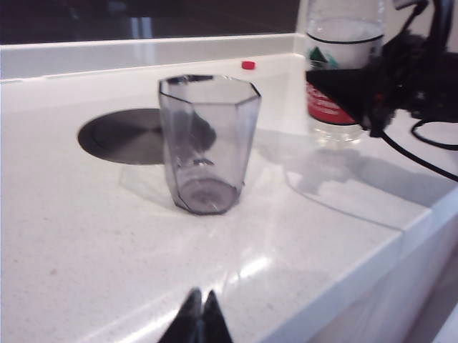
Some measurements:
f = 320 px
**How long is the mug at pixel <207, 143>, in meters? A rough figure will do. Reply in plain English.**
From one end to the other, the mug at pixel <207, 143> is roughly 0.12 m.

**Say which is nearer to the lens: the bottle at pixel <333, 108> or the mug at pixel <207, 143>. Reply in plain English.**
Between the bottle at pixel <333, 108> and the mug at pixel <207, 143>, the lens is nearest to the mug.

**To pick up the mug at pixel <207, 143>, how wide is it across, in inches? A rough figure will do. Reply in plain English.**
Width-wise, the mug at pixel <207, 143> comes in at 3 in.

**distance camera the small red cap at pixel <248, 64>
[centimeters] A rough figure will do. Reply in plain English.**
The range from the camera to the small red cap at pixel <248, 64> is 77 cm.

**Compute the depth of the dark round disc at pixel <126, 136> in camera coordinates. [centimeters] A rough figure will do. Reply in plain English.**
Relative to the camera, the dark round disc at pixel <126, 136> sits at a depth of 40 cm.

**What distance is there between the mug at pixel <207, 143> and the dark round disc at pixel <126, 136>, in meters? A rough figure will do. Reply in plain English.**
The straight-line distance between the mug at pixel <207, 143> and the dark round disc at pixel <126, 136> is 0.19 m.

